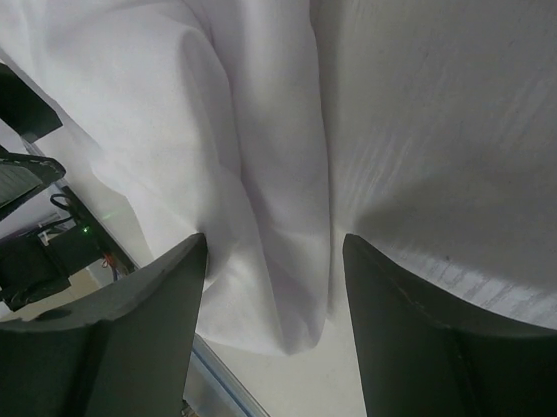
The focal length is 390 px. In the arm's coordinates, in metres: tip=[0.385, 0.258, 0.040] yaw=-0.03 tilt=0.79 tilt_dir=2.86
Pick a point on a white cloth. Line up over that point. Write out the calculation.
White cloth: pixel (177, 60)
Where the gripper would land: (296, 230)
Gap right in the picture ≈ -0.023 m
Gap up in the picture ≈ 0.070 m
Picture right, in the arm's axes = (cos(yaw), sin(yaw)) = (cos(-0.03), sin(-0.03)) = (1.000, -0.030)
Picture up, in the arm's axes = (-sin(yaw), cos(yaw)) = (0.030, 1.000)
Move = gap right × picture right + gap up × picture up = -0.023 × (1.000, -0.030) + 0.070 × (0.030, 1.000) = (-0.021, 0.071) m
New position = tip + move = (0.385, 0.258) + (-0.021, 0.071) = (0.364, 0.329) m
Length of the move = √((-0.021)² + 0.071²) = 0.074 m
Lined up before the move (within 0.02 m)? 0.074 ≥ 0.02, so no
